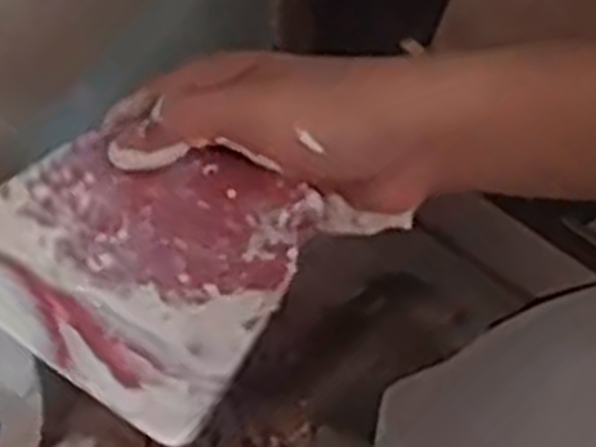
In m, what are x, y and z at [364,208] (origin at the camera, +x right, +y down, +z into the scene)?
(0.025, -0.006, 0.438)

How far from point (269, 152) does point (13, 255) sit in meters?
0.10

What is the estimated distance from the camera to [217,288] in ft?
1.25

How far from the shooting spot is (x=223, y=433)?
182.1cm

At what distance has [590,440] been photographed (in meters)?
0.39

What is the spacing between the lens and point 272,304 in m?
0.38

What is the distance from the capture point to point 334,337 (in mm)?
1654

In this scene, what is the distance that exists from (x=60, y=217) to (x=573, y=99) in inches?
7.39

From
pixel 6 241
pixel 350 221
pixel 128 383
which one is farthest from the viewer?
pixel 350 221

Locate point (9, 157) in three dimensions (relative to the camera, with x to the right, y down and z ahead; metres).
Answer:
(-0.229, -0.053, 0.906)

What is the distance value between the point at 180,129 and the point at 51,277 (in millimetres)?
68

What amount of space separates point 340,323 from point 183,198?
4.168ft

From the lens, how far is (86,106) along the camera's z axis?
934 millimetres

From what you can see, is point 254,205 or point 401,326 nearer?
point 254,205

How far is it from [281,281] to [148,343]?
0.05 m

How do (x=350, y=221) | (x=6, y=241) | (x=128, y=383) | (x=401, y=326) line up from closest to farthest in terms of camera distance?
(x=128, y=383) < (x=6, y=241) < (x=350, y=221) < (x=401, y=326)

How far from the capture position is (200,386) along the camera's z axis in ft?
1.18

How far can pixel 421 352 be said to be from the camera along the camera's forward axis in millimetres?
1404

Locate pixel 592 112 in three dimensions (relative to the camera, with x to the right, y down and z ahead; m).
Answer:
(0.105, -0.039, 0.412)

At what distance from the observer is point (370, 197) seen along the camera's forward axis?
1.433 feet

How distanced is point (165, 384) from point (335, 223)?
111 mm
